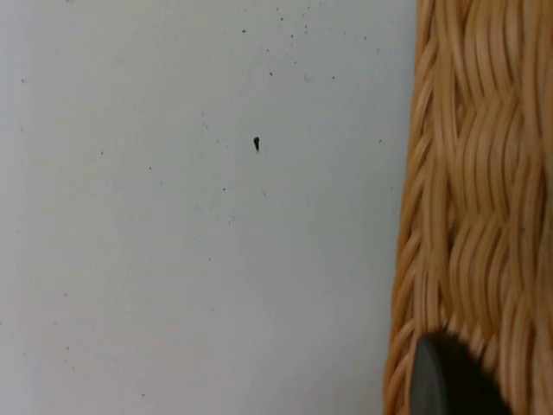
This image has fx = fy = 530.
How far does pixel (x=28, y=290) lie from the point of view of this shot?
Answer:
17 centimetres
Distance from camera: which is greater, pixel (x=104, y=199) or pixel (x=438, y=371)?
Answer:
pixel (x=104, y=199)
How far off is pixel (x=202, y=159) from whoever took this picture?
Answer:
19 centimetres
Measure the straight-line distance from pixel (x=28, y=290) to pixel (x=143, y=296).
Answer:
4 centimetres
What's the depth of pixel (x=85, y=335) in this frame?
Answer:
18 centimetres
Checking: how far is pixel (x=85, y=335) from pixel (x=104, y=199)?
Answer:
5 centimetres
